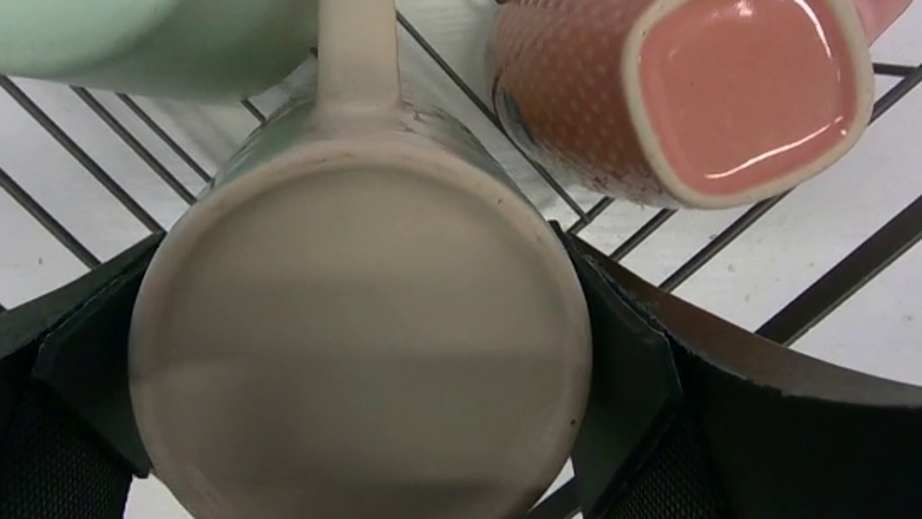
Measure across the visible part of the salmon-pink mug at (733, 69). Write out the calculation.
Real size ≈ 10.3 cm
Edge pixels: (489, 65), (872, 72)
Apparent size = √((872 − 489)² + (72 − 65)²) = 383 px
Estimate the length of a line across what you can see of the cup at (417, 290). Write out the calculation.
Real size ≈ 6.5 cm
Edge pixels: (213, 186), (588, 378)
Apparent size = √((588 − 213)² + (378 − 186)²) = 421 px
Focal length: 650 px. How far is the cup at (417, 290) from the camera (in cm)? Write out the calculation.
Depth = focal length × real size / apparent size = 650 × 6.5 / 421 = 10.0 cm
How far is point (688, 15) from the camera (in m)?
0.128
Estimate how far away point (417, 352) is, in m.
0.101
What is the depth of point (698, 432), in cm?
7.1
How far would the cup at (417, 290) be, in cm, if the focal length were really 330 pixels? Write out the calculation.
Depth = focal length × real size / apparent size = 330 × 6.5 / 421 = 5.1 cm
